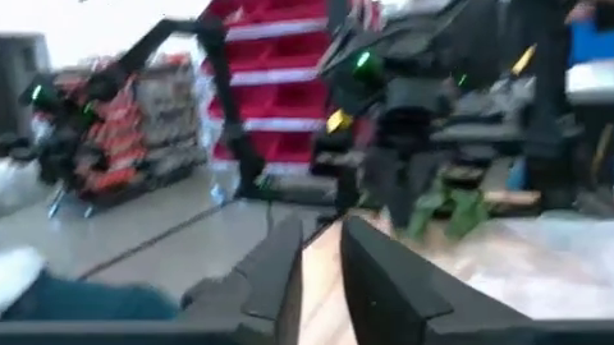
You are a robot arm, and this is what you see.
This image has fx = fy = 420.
Input: Which has more distance from the camera: pixel (331, 206) or pixel (537, 290)? Reply in plain English.
Output: Checking pixel (537, 290) against pixel (331, 206), the farther from the camera turns out to be pixel (331, 206).
Input: Length of the straight line joining pixel (537, 290) and pixel (331, 206)? Reply in plain English.
Output: In the real scene, pixel (537, 290) and pixel (331, 206) are separated by 51.8 cm, point to point.
Input: What depth would a depth sensor at the camera report for pixel (441, 303)? Reply in plain English.
Output: In this image, the depth of pixel (441, 303) is roughly 6.4 cm.
Input: How far is pixel (594, 312) from where the picture was taken? Reply in plain English.
Output: The estimated depth of pixel (594, 312) from the camera is 44.9 cm.
Input: How far from the camera would you say pixel (606, 107) is? Reply in plain English.
Output: From where the picture was taken, pixel (606, 107) is about 120.9 cm away.
